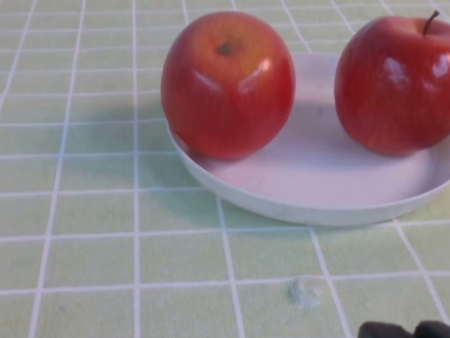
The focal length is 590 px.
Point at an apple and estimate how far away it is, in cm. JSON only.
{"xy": [227, 71], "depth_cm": 31.7}
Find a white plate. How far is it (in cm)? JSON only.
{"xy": [312, 177], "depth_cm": 35.6}
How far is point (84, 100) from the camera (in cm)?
43.4
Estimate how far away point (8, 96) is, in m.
0.439
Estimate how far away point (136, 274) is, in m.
0.300
